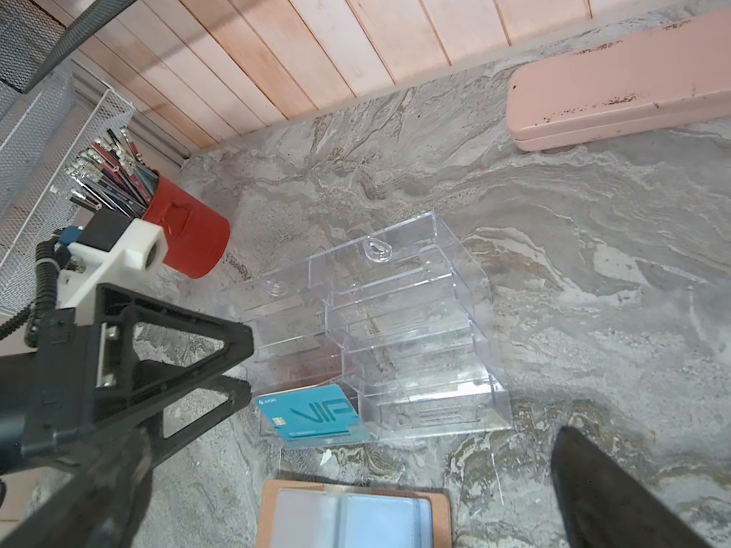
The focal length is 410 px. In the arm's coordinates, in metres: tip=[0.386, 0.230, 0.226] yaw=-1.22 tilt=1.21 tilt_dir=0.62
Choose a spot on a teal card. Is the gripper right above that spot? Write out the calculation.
Teal card: pixel (311, 415)
Where the gripper would land: (573, 520)
Offset right in the image ≈ -0.166 m
Offset up in the image ≈ 0.067 m
Image right, in the arm's axes = (cos(yaw), sin(yaw)) = (cos(-1.22), sin(-1.22)) = (0.344, -0.939)
Image up, in the arm's axes = (-sin(yaw), cos(yaw)) = (0.939, 0.344)
Move = offset right × image right + offset up × image up = -0.166 × (0.344, -0.939) + 0.067 × (0.939, 0.344) = (0.006, 0.179) m
New position = tip + move = (0.386, 0.230) + (0.006, 0.179) = (0.392, 0.409) m
Distance to move = √(0.006² + 0.179²) = 0.179 m
Lined up (within 0.02 m)? 0.179 ≥ 0.02, so no
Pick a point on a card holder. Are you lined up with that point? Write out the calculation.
Card holder: pixel (348, 531)
Where the gripper would land: (573, 520)
Offset right in the image ≈ -0.148 m
Offset up in the image ≈ -0.002 m
Image right, in the arm's axes = (cos(yaw), sin(yaw)) = (cos(-1.22), sin(-1.22)) = (0.344, -0.939)
Image up, in the arm's axes = (-sin(yaw), cos(yaw)) = (0.939, 0.344)
Move = offset right × image right + offset up × image up = -0.148 × (0.344, -0.939) + (-0.002) × (0.939, 0.344) = (-0.053, 0.138) m
New position = tip + move = (0.386, 0.230) + (-0.053, 0.138) = (0.333, 0.368) m
Distance to move = √((-0.053)² + 0.138²) = 0.148 m
Lined up (within 0.02 m)? 0.148 ≥ 0.02, so no
